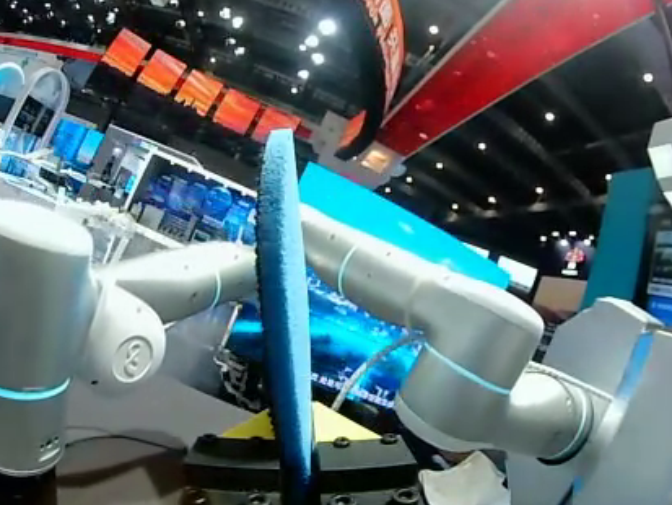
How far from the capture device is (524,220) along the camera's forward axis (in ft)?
24.62

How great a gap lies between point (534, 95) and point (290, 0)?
429.0 cm

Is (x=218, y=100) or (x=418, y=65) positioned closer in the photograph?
(x=418, y=65)

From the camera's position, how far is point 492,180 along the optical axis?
7.48m

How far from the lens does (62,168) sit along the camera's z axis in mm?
4370

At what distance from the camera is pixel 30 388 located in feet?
0.44

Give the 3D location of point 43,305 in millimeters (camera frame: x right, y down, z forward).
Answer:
(-164, 26, 140)

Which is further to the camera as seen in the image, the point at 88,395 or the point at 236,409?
the point at 236,409

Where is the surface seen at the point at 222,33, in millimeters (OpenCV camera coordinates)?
(-2149, -4386, 5554)

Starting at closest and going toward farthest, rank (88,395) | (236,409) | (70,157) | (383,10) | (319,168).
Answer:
1. (88,395)
2. (236,409)
3. (319,168)
4. (383,10)
5. (70,157)

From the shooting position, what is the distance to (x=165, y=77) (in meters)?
5.89

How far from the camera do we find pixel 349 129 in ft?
22.91

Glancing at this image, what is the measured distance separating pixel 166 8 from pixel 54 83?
2.63 meters

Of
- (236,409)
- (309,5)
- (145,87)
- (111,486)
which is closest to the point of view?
(111,486)

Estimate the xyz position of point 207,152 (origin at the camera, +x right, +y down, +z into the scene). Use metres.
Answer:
(-2.624, -2.114, 6.594)

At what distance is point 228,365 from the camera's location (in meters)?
2.69

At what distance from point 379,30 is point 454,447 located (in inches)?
200.57

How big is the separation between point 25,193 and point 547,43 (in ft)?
24.32

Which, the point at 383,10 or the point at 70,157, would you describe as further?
the point at 70,157

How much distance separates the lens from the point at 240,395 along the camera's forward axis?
2.34 m

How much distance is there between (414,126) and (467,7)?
268.4cm

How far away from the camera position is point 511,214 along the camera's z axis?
7.62 metres

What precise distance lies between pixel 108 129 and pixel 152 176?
139.0 centimetres
